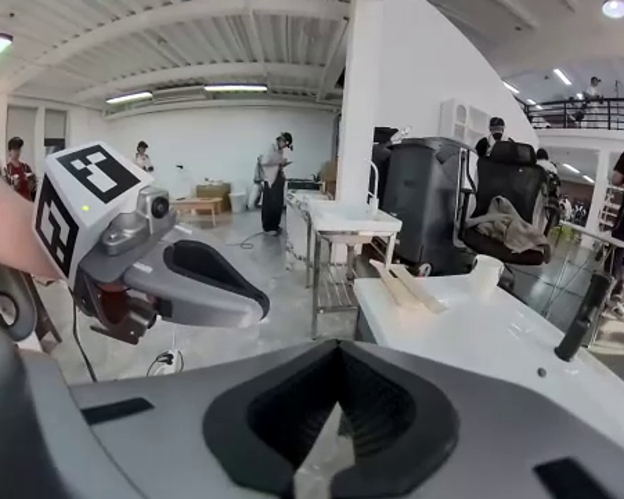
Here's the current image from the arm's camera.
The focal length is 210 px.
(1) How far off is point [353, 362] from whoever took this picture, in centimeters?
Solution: Its depth is about 9 cm.
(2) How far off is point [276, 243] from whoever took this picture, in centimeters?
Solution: Its depth is about 294 cm.
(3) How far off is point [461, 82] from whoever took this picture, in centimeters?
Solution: Its depth is about 200 cm.
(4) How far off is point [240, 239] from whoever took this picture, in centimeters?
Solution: Its depth is about 305 cm.
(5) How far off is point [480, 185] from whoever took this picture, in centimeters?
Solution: Its depth is about 122 cm.
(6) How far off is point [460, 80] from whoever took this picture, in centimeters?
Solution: Its depth is about 199 cm.
